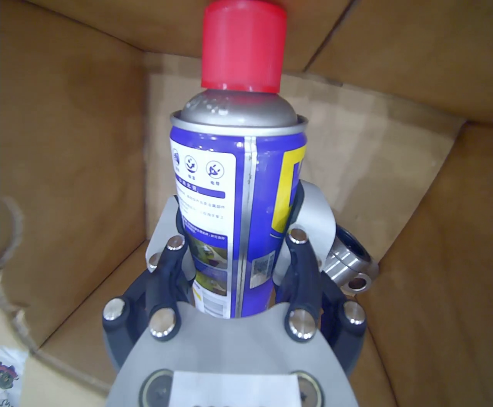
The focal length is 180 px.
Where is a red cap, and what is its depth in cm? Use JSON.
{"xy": [243, 33], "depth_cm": 6.0}
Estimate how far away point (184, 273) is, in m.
0.09
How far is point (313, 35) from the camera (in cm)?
8.8
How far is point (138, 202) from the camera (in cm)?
21.1
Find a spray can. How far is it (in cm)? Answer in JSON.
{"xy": [238, 140], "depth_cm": 6.5}
